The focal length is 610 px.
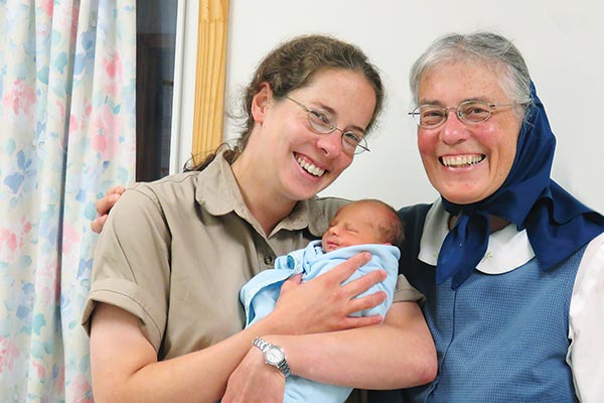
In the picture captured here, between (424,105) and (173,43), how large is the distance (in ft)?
4.03

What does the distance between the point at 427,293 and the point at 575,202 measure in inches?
17.2

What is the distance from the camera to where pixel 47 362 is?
2.24m

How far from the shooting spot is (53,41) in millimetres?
2225

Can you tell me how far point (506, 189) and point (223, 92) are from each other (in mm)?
1137

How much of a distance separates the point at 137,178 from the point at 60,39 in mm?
583

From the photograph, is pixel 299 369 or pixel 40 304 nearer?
pixel 299 369

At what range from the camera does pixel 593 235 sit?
1.40 meters

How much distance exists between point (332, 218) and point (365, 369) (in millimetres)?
490

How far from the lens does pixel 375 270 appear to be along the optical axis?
1438 mm

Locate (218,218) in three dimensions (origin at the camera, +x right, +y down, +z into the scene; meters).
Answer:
(-0.21, 0.04, 1.55)

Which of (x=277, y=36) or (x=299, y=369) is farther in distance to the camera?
(x=277, y=36)

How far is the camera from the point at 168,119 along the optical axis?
7.84 feet

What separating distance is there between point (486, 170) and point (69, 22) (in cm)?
161

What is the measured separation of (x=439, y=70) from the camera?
151 centimetres

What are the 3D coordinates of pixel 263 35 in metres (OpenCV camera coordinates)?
(-0.14, -0.60, 2.19)

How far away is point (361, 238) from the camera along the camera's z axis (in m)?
1.53

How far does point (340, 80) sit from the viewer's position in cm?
153

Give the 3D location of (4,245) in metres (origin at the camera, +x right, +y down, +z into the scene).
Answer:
(-1.12, 0.17, 2.28)

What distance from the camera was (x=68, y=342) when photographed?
2182mm

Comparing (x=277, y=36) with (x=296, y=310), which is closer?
(x=296, y=310)
